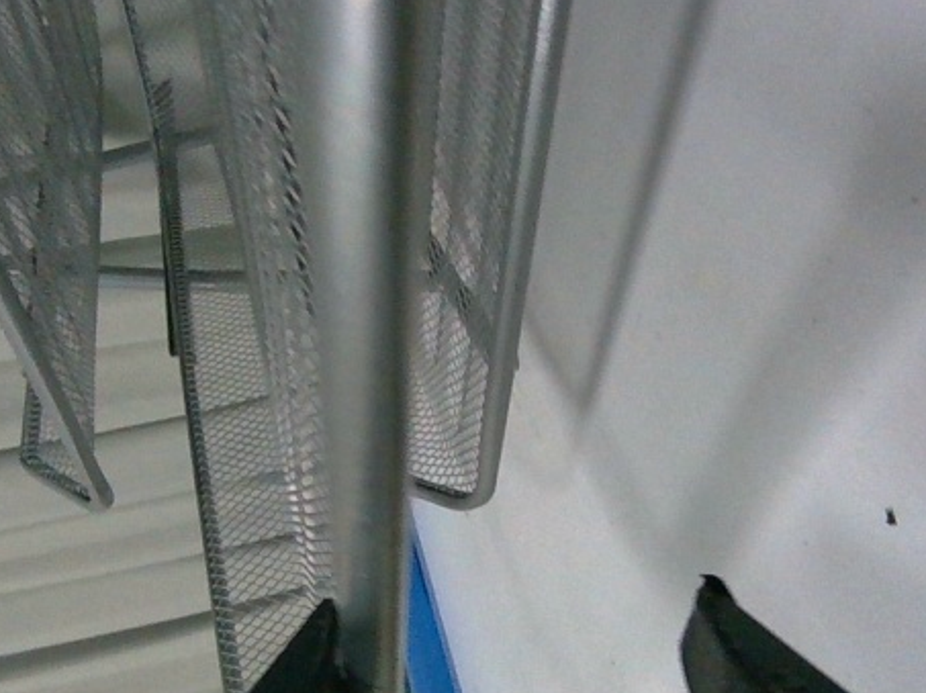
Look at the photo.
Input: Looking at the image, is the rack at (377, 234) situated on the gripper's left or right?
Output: Left for the rack at (377, 234).
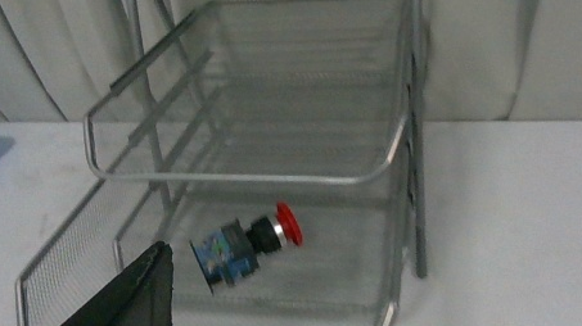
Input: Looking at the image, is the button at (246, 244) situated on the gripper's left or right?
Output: Left for the button at (246, 244).
